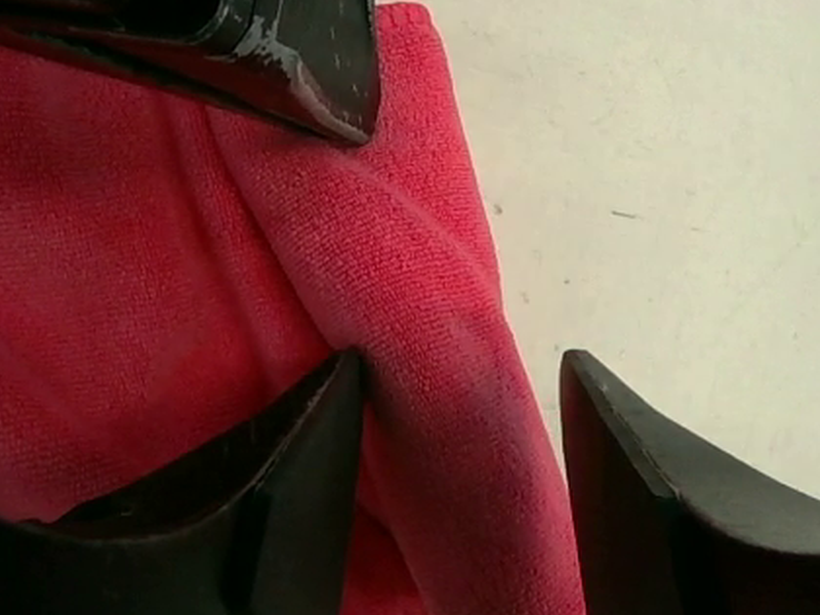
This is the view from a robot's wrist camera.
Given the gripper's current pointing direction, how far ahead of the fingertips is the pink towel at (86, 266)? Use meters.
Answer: 0.013 m
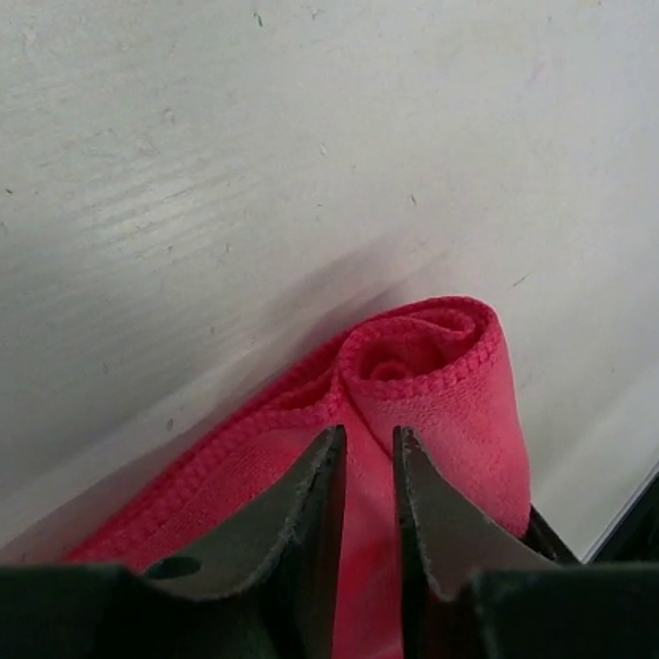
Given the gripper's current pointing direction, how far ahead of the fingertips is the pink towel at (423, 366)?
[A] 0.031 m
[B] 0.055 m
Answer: A
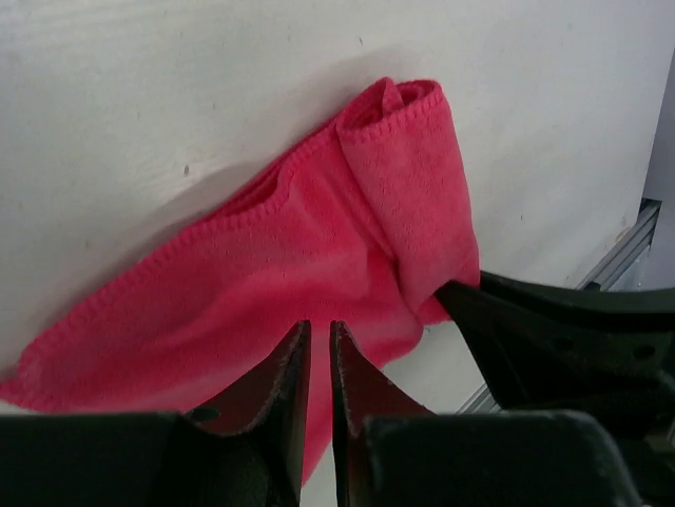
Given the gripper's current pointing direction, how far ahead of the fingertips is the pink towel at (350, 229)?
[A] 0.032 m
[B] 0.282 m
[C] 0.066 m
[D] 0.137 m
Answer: C
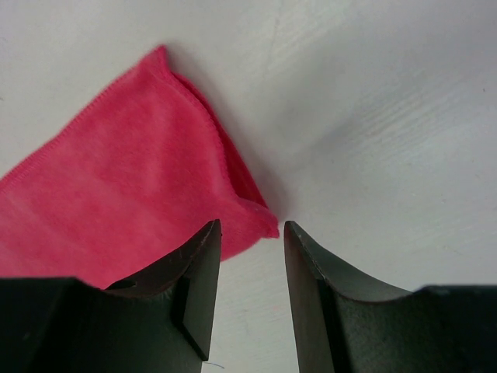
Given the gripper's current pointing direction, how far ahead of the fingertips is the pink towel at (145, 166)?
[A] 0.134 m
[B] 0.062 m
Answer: B
